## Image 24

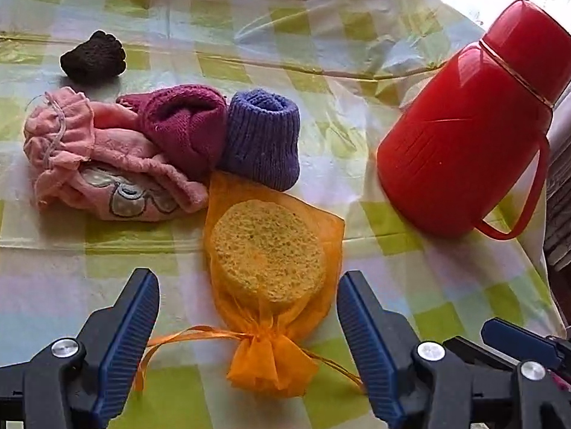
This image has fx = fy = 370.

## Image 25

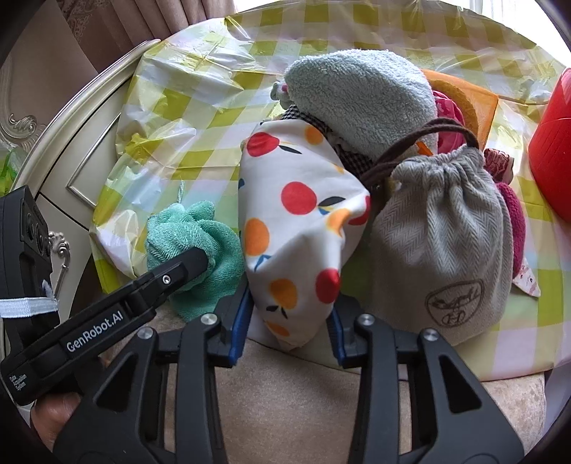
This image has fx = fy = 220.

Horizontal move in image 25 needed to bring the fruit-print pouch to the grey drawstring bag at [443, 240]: right.
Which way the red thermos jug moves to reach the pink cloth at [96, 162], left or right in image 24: left.
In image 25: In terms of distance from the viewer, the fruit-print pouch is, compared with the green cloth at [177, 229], closer.
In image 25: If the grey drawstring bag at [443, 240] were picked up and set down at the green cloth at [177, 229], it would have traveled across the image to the left.
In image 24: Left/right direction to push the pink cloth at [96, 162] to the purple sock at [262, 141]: right.
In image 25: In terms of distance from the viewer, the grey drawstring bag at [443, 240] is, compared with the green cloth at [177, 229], closer.
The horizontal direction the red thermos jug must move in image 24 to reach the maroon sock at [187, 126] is left.
